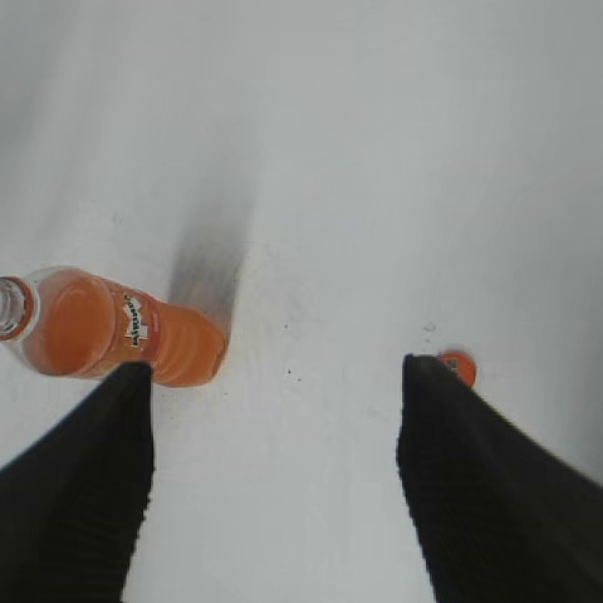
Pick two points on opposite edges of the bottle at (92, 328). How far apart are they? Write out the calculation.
Real span ≈ 5.6 cm
Edges: (88, 377), (98, 277)
Span in pixels = √((98 - 88)² + (377 - 277)²) = 100 px
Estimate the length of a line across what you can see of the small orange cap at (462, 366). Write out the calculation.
Real span ≈ 2.6 cm
Edges: (448, 352), (475, 379)
Span in pixels = √((475 - 448)² + (379 - 352)²) = 38 px
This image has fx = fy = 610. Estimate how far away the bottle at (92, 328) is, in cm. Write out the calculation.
Depth = focal length × real span / span in pixels = 610 × 5.6 / 100 = 34.2 cm
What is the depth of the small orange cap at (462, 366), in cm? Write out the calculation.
Depth = focal length × real span / span in pixels = 610 × 2.6 / 38 = 41.7 cm
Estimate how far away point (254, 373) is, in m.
0.488
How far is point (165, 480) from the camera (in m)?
0.492
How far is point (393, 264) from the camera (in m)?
0.473
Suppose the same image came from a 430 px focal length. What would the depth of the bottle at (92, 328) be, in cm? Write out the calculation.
Depth = focal length × real span / span in pixels = 430 × 5.6 / 100 = 24.1 cm
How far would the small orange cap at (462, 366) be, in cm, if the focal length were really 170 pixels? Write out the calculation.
Depth = focal length × real span / span in pixels = 170 × 2.6 / 38 = 11.6 cm
